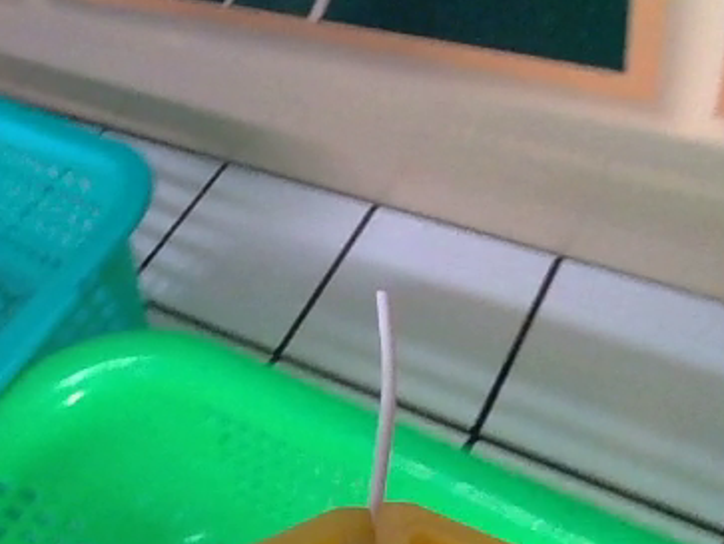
<question>Straight-line distance, the spot at [661, 72] to the spot at [605, 210] (cm)? No need to be exact. Just the number.</question>
<answer>8</answer>
<question>Tell which is farther away: the spot at [545, 467] or the spot at [527, 495].</question>
<answer>spot at [545, 467]</answer>
<question>Tell me how far it is between the spot at [559, 279] and the spot at [527, 495]. (Unit: cm) No need to be exact. Just the number.</question>
<answer>17</answer>
<question>How far are the spot at [497, 505] and the spot at [545, 467] from each other (cm)? No need to be exact. Just the number.</question>
<answer>11</answer>
<question>Which is nearest the camera out of the spot at [447, 375] and the spot at [497, 505]?</question>
<answer>spot at [497, 505]</answer>
<question>Is the spot at [605, 210] more in the foreground than the spot at [661, 72]?</question>
<answer>no</answer>
